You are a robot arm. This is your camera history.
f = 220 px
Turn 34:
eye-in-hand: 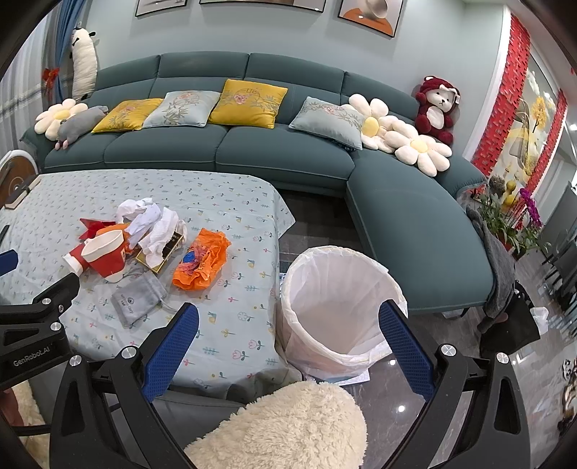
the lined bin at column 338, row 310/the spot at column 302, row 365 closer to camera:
The spot at column 302, row 365.
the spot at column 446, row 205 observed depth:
90.6 centimeters.
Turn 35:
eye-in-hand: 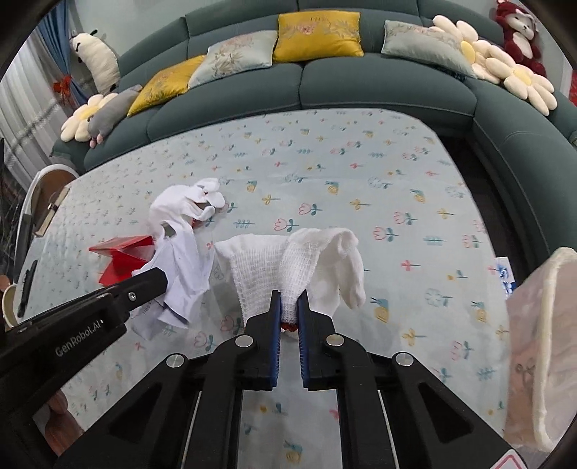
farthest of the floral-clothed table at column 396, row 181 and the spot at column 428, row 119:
The spot at column 428, row 119.
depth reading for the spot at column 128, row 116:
84.4 centimeters.
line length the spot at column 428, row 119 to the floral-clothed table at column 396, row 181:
66.6 centimeters.
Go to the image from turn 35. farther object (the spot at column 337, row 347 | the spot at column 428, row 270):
The spot at column 428, row 270.
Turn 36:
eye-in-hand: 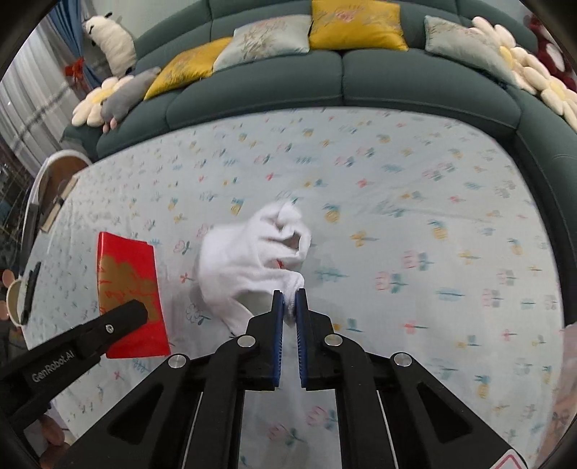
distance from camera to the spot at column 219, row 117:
67.3 centimeters.
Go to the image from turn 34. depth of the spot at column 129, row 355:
6.2 centimeters.
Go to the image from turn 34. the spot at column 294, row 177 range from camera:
107.7 centimeters.
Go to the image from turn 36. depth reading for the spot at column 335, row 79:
53.9 centimeters.
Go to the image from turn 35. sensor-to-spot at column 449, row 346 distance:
12.8 centimeters.
